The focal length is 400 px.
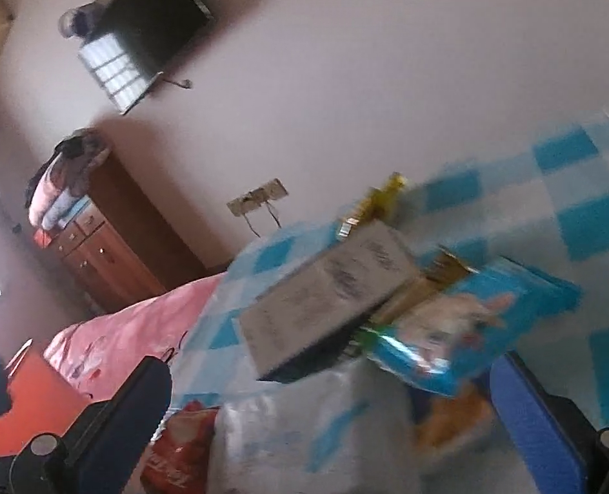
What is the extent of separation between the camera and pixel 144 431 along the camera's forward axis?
0.091 metres

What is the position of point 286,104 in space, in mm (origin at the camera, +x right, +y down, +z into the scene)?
(-76, -552, 1468)

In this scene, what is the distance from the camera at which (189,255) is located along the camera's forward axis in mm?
2254

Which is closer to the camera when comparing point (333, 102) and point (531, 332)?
point (531, 332)

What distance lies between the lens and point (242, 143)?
1662 mm

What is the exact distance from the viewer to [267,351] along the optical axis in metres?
0.268

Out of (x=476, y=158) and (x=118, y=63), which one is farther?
(x=118, y=63)

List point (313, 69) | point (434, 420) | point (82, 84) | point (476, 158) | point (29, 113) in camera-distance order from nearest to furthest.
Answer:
point (434, 420), point (476, 158), point (313, 69), point (82, 84), point (29, 113)

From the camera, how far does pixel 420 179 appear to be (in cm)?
40.2

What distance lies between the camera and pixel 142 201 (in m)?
2.083

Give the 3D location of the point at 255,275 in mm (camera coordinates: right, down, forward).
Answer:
(-57, 33, 462)

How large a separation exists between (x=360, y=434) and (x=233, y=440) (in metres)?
0.098

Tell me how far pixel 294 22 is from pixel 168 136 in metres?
0.852

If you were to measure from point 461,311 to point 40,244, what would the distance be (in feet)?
9.109

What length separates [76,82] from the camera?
1.748 meters

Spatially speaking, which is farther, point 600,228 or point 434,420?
point 600,228

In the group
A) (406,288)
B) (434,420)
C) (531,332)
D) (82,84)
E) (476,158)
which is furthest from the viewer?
(82,84)

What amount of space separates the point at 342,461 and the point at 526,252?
177mm

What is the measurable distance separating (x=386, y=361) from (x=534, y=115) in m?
1.302

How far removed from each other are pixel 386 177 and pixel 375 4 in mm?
671

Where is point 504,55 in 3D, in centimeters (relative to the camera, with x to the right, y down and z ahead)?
(63.2, -62.1, 105.3)

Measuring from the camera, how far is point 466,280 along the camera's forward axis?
21.0 centimetres

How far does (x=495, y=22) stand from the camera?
39.21 inches
